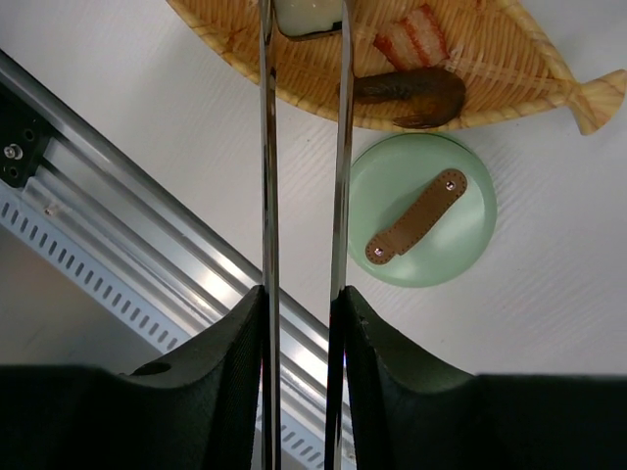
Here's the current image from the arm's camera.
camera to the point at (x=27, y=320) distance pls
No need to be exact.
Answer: Looks like 15 in.
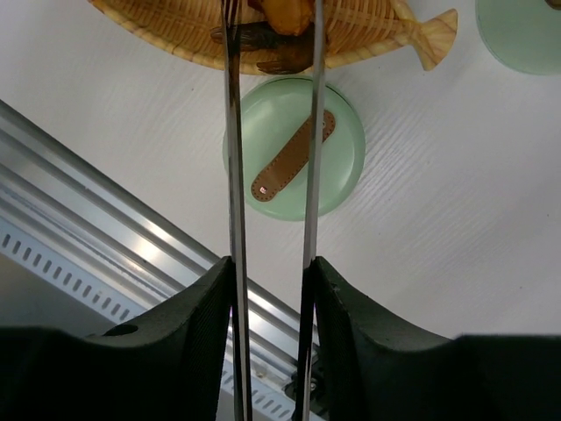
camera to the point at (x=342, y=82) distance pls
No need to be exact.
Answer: Looks like 10 in.
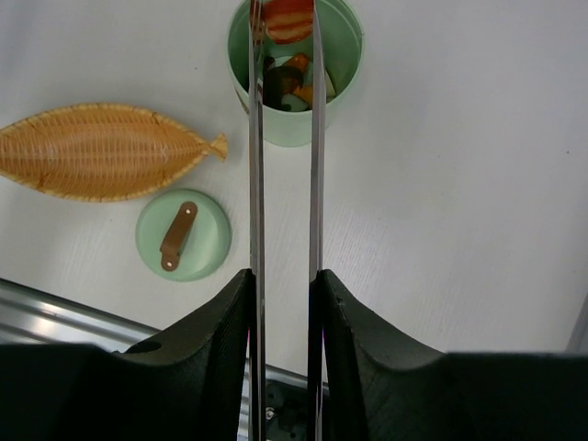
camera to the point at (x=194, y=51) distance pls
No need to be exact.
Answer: Looks like 16 in.
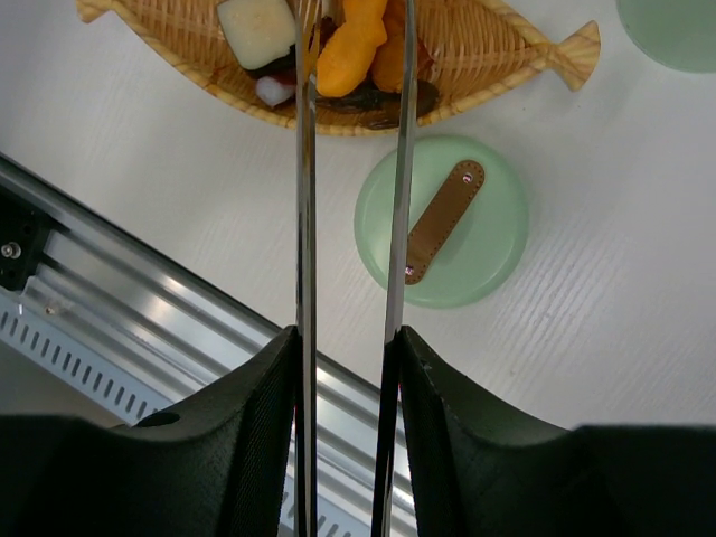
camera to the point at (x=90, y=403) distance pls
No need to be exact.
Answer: Looks like 14 in.
